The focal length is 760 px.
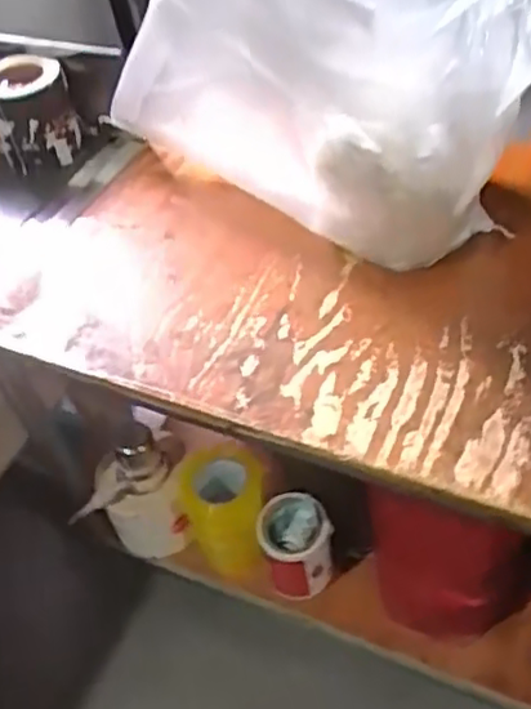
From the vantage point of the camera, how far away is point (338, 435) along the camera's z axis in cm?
80.9

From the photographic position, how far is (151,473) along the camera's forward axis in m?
1.215

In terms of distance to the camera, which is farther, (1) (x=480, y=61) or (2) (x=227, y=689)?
(2) (x=227, y=689)

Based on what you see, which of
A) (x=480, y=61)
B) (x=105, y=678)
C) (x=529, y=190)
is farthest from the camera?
(x=105, y=678)

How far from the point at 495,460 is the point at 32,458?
0.843 m

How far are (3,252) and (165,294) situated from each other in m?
0.390

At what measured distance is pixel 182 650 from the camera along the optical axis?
1295 millimetres

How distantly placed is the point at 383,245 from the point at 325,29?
0.902ft

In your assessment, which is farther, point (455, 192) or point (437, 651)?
point (437, 651)

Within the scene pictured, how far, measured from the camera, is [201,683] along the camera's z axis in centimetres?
126.6

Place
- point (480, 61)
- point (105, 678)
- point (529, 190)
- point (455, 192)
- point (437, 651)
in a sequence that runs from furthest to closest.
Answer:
point (105, 678), point (437, 651), point (529, 190), point (455, 192), point (480, 61)

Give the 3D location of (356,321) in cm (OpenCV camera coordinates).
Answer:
(11.0, -4.0, 91.8)

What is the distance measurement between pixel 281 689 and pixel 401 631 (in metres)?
0.211

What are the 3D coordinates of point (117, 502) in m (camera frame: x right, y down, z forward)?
(-0.228, 0.228, 1.231)

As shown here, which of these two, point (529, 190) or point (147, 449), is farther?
point (147, 449)

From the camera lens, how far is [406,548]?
45.52 inches

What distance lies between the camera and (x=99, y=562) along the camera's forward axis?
1356mm

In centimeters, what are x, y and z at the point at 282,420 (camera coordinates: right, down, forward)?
(1.9, 7.1, 83.6)

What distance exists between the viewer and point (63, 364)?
0.943 m

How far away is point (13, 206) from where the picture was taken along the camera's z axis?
1.234 meters

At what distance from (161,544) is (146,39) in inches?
31.40

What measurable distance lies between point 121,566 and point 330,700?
1.345 feet

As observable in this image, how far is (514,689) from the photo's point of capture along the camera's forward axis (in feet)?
3.594
